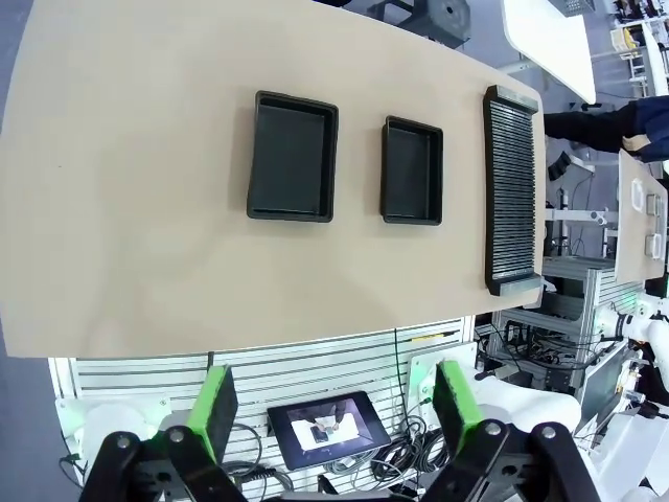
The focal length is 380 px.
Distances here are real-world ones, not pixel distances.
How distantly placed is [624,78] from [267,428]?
5467 millimetres

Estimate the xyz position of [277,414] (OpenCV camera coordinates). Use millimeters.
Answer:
(-122, 335, 743)

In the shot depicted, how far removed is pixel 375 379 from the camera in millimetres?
876

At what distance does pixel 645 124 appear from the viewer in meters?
1.37

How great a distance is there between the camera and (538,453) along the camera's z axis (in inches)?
3.51

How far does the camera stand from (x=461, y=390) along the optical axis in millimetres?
122

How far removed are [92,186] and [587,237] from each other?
11.703 ft

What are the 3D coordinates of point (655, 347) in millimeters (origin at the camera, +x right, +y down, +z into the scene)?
(1424, 408, 1200)

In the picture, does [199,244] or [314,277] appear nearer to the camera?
[199,244]

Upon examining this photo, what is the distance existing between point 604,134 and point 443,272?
176.7 centimetres

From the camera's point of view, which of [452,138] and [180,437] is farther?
[452,138]

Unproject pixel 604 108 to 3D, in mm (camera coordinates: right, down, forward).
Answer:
(2075, -1136, 2219)

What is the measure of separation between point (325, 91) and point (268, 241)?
10.55 inches

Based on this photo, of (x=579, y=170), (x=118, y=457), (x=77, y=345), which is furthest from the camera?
(x=579, y=170)

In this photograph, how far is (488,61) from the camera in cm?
204.3

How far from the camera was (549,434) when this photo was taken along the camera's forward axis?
0.09 metres

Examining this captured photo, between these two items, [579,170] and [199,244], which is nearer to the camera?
[199,244]

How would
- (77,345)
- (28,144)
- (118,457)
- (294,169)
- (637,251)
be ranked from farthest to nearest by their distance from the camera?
(637,251) > (294,169) > (77,345) > (28,144) > (118,457)

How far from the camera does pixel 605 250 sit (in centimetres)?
305.6

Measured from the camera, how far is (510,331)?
2.04 m

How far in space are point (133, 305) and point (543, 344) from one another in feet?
8.14

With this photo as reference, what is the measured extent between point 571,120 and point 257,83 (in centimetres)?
217.7

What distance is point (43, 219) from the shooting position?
0.41 m
